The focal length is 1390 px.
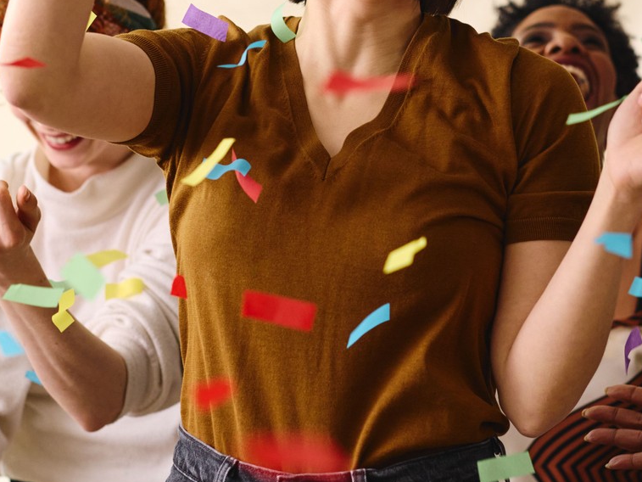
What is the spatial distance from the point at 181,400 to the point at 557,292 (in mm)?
336

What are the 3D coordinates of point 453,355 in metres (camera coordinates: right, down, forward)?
(0.10, 0.09, 1.06)

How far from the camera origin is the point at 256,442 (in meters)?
1.07

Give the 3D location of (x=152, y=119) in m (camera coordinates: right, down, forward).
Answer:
(-0.13, -0.10, 1.10)

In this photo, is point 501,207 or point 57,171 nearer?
point 501,207

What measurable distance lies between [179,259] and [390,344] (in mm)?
197

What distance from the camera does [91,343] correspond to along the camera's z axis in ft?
4.28

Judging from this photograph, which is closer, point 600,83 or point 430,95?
point 430,95

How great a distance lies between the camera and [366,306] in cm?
102

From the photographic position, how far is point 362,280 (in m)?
1.03

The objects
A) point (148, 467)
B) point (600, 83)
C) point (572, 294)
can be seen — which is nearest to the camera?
point (572, 294)

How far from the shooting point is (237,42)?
1.17m

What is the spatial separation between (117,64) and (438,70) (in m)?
0.26

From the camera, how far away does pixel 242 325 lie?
1056mm

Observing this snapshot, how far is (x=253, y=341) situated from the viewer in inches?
41.5

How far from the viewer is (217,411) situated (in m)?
1.09

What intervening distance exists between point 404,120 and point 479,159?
0.22 feet

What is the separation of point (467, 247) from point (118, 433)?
877mm

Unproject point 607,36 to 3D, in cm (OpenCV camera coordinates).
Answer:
(50, -36, 241)

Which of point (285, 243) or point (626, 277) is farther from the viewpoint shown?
point (626, 277)

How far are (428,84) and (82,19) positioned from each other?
0.94 ft

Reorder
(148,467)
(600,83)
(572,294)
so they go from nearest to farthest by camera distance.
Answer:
1. (572,294)
2. (148,467)
3. (600,83)

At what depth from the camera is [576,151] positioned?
1.10m
